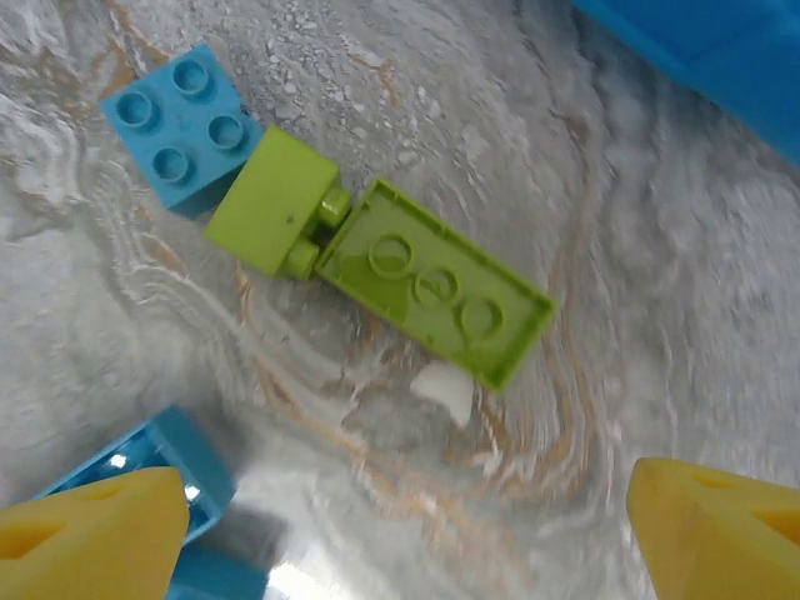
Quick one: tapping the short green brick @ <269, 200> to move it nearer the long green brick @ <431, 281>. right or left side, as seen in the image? left
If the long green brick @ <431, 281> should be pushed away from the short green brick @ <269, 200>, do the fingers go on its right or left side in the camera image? left
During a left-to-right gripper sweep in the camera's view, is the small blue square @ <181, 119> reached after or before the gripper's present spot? before
